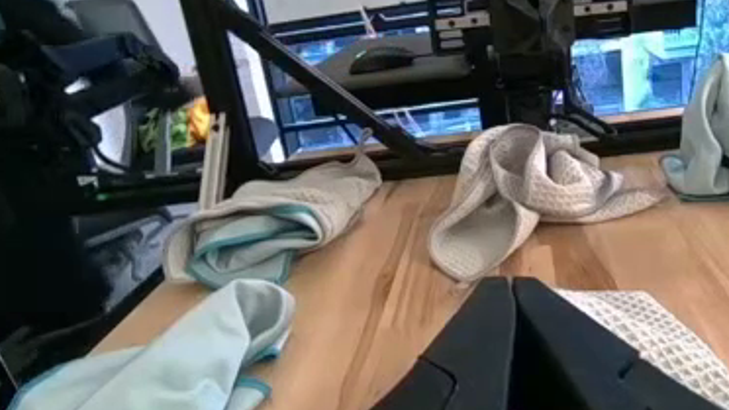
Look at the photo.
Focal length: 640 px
> Tell me the distance from the viewpoint to point (608, 197).
[A] 15.7 inches [B] 48.1 inches [C] 33.1 inches [D] 22.8 inches
D
> Say which is more distant from the camera: point (408, 269) or point (87, 208).
[A] point (87, 208) [B] point (408, 269)
A
> How much further away from here is point (387, 97) than point (159, 320)?
[A] 14.5 inches [B] 23.5 inches [C] 37.9 inches [D] 61.3 inches
B
> Which sits in front relative to the camera, point (100, 42) or point (44, 146)?
[A] point (100, 42) [B] point (44, 146)
B
> what is distance between point (100, 42) and point (87, 208)
[A] 5.9 inches [B] 10.6 inches
B
